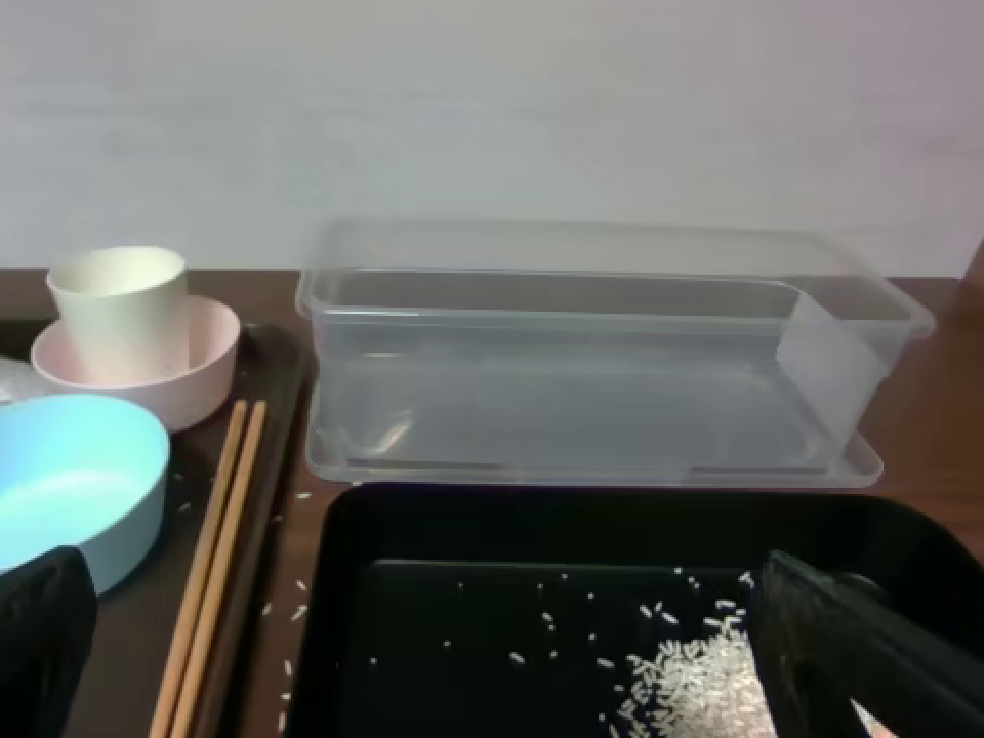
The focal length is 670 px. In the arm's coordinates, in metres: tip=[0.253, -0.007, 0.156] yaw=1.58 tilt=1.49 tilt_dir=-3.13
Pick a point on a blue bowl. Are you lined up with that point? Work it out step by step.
Blue bowl: pixel (33, 480)
Spot straight below the gripper: below the picture
Offset right in the picture ≈ -0.199 m
Offset up in the picture ≈ 0.202 m
Picture right, in the arm's axes = (cos(yaw), sin(yaw)) = (cos(1.58), sin(1.58)) = (-0.009, 1.000)
Picture up, in the arm's axes = (-sin(yaw), cos(yaw)) = (-1.000, -0.009)
Move = offset right * picture right + offset up * picture up = -0.199 * (-0.009, 1.000) + 0.202 * (-1.000, -0.009) = (-0.200, -0.201) m
Target = tip + move = (0.253, -0.007) + (-0.200, -0.201) = (0.053, -0.208) m
Length of the move = sqrt((-0.200)^2 + (-0.201)^2) = 0.284 m
Lined up (within 0.02 m)? 0.284 >= 0.02, so no
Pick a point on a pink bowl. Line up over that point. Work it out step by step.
Pink bowl: pixel (183, 398)
Spot straight below the gripper: below the picture
Offset right in the picture ≈ -0.135 m
Offset up in the picture ≈ 0.256 m
Picture right, in the arm's axes = (cos(yaw), sin(yaw)) = (cos(1.58), sin(1.58)) = (-0.009, 1.000)
Picture up, in the arm's axes = (-sin(yaw), cos(yaw)) = (-1.000, -0.009)
Move = offset right * picture right + offset up * picture up = -0.135 * (-0.009, 1.000) + 0.256 * (-1.000, -0.009) = (-0.255, -0.137) m
Target = tip + move = (0.253, -0.007) + (-0.255, -0.137) = (-0.002, -0.144) m
Length of the move = sqrt((-0.255)^2 + (-0.137)^2) = 0.289 m
Already lined up (within 0.02 m)? 0.289 >= 0.02, so no
